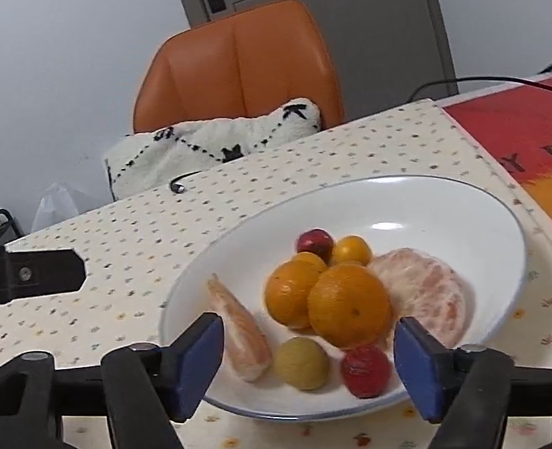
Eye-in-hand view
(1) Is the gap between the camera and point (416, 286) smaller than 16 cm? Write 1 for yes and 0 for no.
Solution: 0
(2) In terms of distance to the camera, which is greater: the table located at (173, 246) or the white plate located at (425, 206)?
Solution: The table.
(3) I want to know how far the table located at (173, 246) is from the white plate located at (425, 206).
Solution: 23.8 cm.
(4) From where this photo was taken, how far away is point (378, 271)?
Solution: 28.2 cm.
